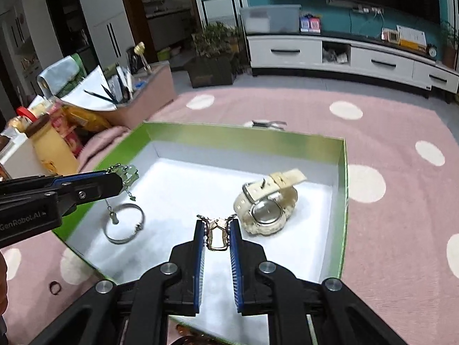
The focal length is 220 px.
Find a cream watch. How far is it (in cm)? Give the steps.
Location: (263, 216)
Edge pixels: (249, 232), (282, 172)
Apparent size = sqrt((282 - 249)^2 + (232 - 172)^2) = 68 px
Physical size ≈ 6.8 cm
Depth = focal length * physical size / apparent size = 220 * 6.8 / 68 = 22.0 cm
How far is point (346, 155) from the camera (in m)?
0.181
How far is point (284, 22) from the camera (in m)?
1.338
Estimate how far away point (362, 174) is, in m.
0.250
